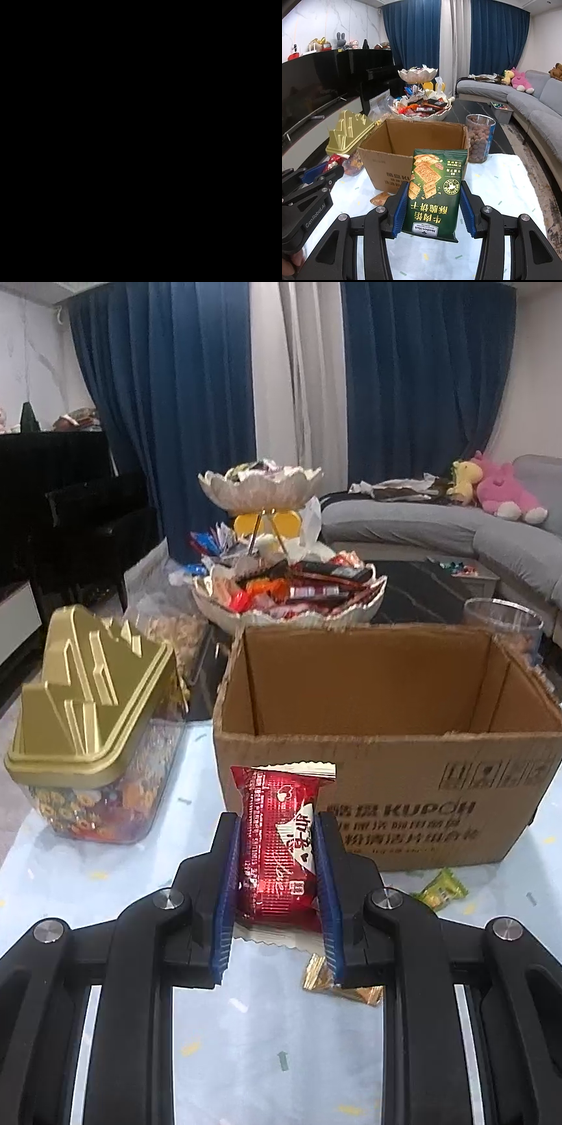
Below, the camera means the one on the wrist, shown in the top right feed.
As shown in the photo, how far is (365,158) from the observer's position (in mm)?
280

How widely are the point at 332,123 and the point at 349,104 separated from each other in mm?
355

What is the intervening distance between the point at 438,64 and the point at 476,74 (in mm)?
758

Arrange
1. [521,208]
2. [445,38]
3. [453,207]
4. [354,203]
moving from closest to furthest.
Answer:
[453,207], [521,208], [354,203], [445,38]

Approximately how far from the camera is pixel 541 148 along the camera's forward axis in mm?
772

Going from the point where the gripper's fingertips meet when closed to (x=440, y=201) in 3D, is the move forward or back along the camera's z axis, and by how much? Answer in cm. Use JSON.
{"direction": "back", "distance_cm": 2.7}

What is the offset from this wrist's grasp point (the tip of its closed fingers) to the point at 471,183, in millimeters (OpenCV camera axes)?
(131, 81, 224)

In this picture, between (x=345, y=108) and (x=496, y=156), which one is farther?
(x=345, y=108)

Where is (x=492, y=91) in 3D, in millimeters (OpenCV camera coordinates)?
(979, -698, 1604)

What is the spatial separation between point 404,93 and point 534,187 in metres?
2.73

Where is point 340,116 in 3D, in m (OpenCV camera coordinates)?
(-0.279, -0.083, 0.387)

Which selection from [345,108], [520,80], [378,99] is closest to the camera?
[378,99]

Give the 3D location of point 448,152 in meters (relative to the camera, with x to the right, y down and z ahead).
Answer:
(0.025, 0.012, 0.123)

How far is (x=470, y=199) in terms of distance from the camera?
85mm

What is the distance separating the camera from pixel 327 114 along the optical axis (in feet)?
3.83

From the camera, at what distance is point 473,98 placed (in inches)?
69.48

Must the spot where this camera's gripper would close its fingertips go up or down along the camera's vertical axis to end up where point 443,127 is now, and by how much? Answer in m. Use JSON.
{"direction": "up", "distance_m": 0.079}

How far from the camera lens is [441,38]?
76.96 inches

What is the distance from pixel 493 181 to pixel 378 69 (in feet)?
6.52

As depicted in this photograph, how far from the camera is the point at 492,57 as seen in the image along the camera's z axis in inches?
77.44

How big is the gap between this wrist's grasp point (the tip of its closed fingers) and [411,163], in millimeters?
122

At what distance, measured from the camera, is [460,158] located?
117 millimetres

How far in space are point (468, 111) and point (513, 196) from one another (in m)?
0.64

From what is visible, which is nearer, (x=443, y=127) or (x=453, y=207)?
(x=453, y=207)

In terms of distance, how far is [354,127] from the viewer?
0.41 meters

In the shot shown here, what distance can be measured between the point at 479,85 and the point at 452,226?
1.97 meters

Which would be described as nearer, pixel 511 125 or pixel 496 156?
pixel 496 156
